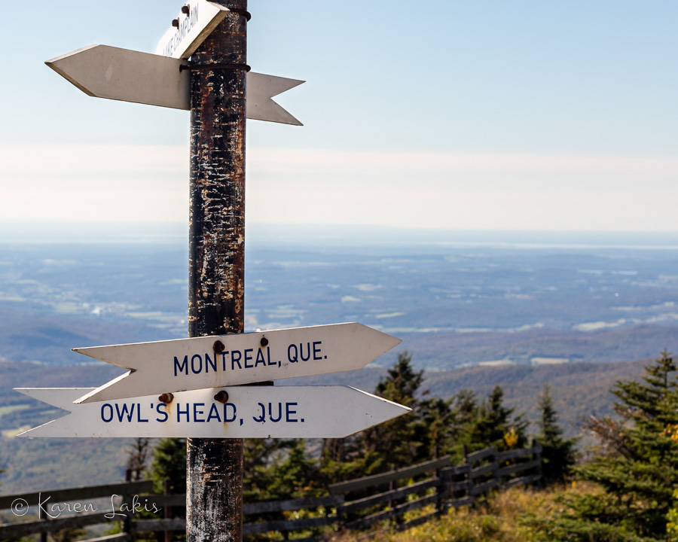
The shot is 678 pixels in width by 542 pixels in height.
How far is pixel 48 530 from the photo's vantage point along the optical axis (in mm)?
6969

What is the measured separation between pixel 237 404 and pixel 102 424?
1.96 feet

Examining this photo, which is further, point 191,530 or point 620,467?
point 620,467

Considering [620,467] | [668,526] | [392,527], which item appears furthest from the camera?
[392,527]

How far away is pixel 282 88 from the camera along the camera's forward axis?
327 cm

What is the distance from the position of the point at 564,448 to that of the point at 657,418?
7168mm

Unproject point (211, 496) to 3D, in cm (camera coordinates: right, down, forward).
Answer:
(-54, 96, 266)

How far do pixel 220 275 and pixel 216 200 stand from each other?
1.07ft

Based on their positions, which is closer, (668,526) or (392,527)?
(668,526)

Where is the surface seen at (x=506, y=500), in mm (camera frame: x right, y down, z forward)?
(3098, 4254, 11570)

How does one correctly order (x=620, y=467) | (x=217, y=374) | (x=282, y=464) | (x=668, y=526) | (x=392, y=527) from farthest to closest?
(x=282, y=464), (x=392, y=527), (x=620, y=467), (x=668, y=526), (x=217, y=374)

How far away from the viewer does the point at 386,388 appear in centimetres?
1900

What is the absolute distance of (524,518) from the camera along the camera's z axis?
830 centimetres

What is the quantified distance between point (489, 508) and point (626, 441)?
266cm

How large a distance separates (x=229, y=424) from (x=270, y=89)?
5.52 feet

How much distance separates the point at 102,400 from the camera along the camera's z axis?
7.70 feet

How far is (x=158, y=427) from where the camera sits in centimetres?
265

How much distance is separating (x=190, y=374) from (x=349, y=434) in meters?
0.70

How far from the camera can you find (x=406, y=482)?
13.3 metres

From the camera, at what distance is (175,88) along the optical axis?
278 centimetres

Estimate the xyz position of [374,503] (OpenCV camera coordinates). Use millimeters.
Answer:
(560, 3649, 9797)

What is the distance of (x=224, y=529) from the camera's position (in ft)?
8.75

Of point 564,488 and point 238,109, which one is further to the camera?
point 564,488
